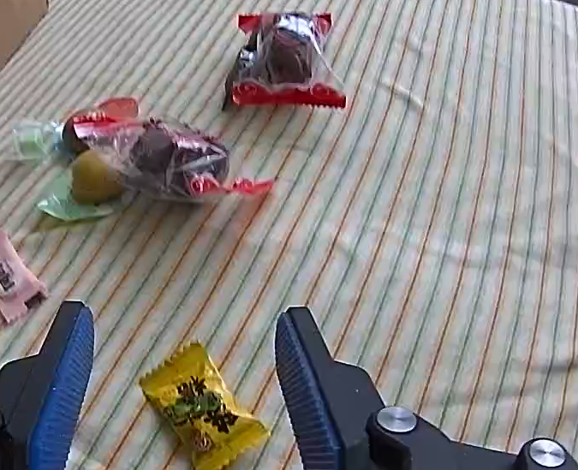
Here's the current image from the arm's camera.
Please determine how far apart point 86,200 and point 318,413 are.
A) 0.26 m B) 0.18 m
B
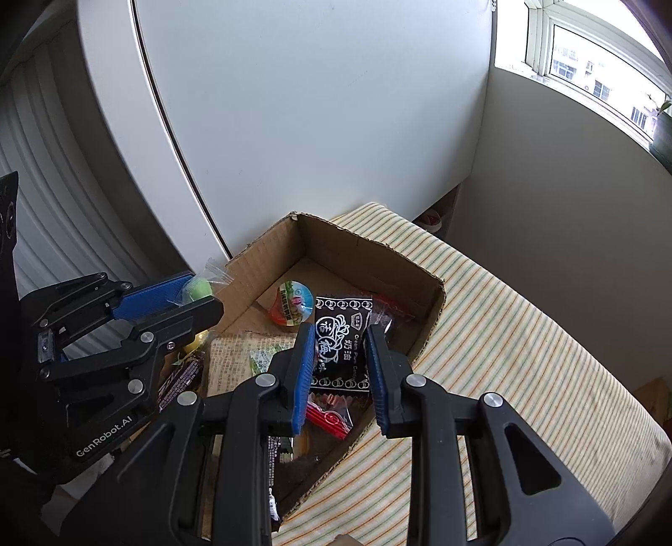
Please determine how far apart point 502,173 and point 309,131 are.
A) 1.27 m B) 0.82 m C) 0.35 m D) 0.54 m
D
